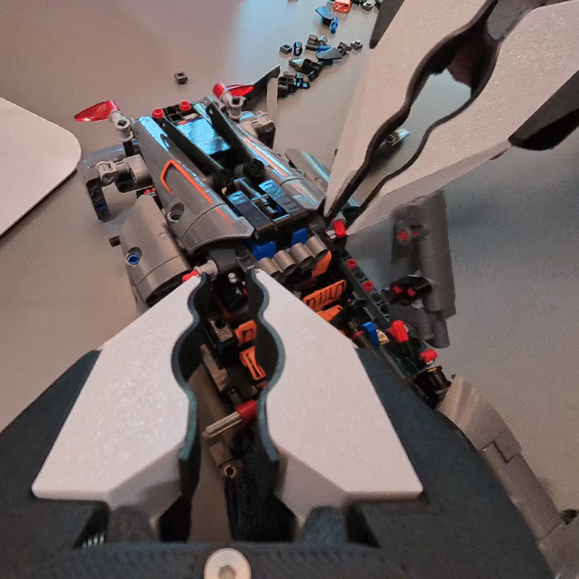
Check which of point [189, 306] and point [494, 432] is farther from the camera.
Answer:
Point [494, 432] is further away.
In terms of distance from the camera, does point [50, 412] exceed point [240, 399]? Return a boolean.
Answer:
false
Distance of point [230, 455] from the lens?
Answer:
Somewhere near 5.7 inches.
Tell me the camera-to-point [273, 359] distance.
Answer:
Its depth is about 3.9 inches.
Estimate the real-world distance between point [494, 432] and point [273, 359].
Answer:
Approximately 3.8 inches.
